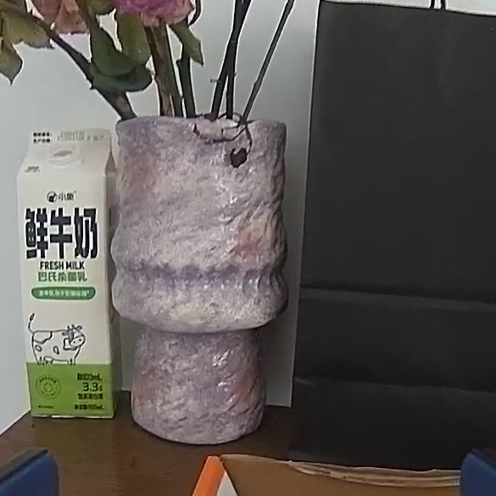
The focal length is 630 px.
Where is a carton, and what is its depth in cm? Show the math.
Pixel: (65, 273)
Edge pixels: (63, 131), (70, 417)
Size in pixels = √((70 − 63)² + (417 − 131)²) = 286 px
Actual size ≈ 23.3 cm
Distance = focal length × actual size ÷ size in pixels = 630 × 23.3 ÷ 286 = 51.3 cm
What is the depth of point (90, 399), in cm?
50.4
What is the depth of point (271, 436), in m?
0.50
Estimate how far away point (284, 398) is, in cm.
52.8
